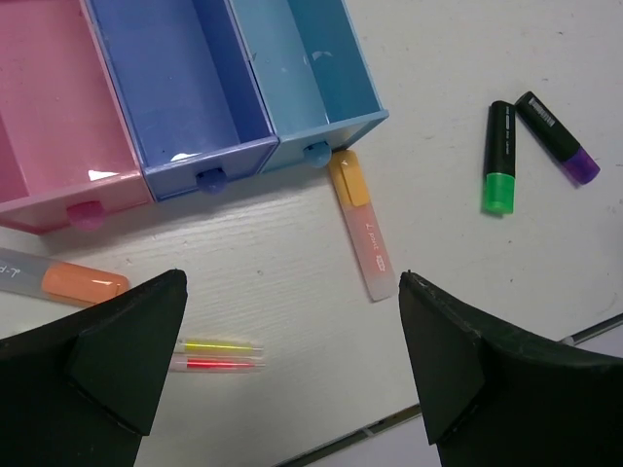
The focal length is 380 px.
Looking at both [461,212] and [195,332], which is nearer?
[195,332]

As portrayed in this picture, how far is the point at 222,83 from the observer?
274mm

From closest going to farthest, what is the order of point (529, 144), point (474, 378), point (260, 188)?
point (474, 378) < point (260, 188) < point (529, 144)

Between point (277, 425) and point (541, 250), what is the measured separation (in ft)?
0.93

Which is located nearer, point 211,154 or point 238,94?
point 211,154

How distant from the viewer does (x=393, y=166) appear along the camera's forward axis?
31.8 centimetres

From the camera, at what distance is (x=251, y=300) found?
0.27 metres

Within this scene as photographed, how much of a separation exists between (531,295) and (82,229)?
36.4 cm

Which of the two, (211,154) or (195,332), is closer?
(211,154)

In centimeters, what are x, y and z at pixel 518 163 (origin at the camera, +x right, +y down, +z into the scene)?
(20.2, -6.9, 35.8)

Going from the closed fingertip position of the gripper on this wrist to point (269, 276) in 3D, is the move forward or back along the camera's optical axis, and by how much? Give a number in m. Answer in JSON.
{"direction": "forward", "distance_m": 0.129}

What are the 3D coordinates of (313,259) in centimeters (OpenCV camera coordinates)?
(0.7, 1.7, 29.0)

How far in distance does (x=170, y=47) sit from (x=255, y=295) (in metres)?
0.19

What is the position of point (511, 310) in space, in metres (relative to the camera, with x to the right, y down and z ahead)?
(0.185, 0.066, 0.338)

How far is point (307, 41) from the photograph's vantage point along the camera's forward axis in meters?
0.29

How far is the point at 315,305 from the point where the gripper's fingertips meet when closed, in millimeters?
142

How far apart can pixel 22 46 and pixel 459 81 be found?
13.42 inches

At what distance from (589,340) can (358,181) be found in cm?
27.6

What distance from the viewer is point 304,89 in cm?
29.8

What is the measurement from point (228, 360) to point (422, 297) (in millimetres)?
182

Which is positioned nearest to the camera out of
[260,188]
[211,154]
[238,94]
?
[211,154]

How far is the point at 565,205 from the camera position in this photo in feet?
1.21

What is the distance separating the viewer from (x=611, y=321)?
1.221ft

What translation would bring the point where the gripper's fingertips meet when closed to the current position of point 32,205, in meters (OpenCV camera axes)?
(-0.123, -0.032, 0.030)

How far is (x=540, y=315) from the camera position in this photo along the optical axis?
0.35 meters

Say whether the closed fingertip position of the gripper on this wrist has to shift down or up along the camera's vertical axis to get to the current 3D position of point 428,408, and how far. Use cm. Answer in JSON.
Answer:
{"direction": "down", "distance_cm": 3.4}

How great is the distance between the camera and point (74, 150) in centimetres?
24.3
